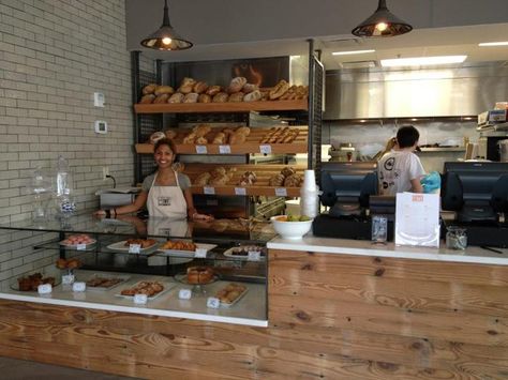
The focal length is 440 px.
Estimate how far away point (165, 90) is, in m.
4.551
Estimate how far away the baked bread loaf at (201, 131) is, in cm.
447.3
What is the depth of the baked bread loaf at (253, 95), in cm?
424.2
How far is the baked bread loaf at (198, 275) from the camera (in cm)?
276.8
